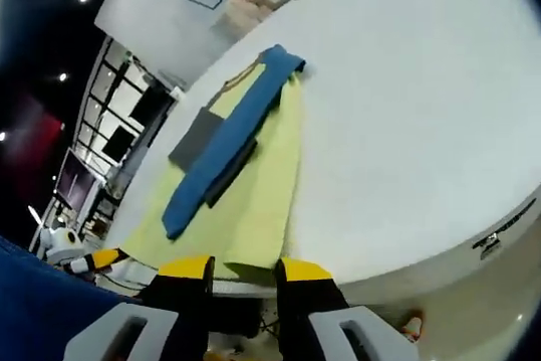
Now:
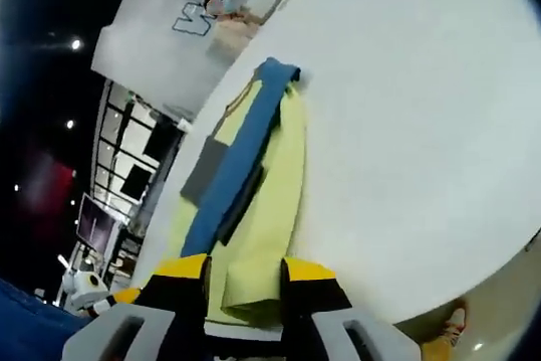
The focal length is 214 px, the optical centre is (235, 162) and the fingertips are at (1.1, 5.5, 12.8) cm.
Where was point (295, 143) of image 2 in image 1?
[293, 127]
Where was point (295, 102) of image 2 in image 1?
[296, 90]
